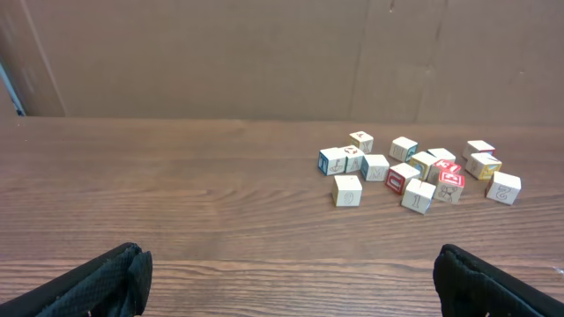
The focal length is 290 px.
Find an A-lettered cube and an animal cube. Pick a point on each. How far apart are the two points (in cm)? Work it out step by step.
A-lettered cube: pixel (419, 190), depth ≈ 35.9 cm
Animal cube: pixel (347, 187), depth ≈ 36.0 cm
Offset across the image ≈ 9.1 cm
Depth offset = 36.0 − 35.9 = 0.1 cm
Straight-line distance = √(offset across the image² + depth offset²) = √(9.1² + 0.1²) = 9.1 cm
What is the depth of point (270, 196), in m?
0.390
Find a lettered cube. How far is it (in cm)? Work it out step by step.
Position in the image: (402, 173)
Edge pixels: (389, 187), (410, 165)
Apparent span = √((410 − 389)² + (187 − 165)²) = 30 px
Real span ≈ 4.1 cm
Depth = focal length × real span ÷ apparent span = 290 × 4.1 ÷ 30 = 39.6 cm
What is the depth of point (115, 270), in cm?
8.2
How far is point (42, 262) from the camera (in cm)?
28.8
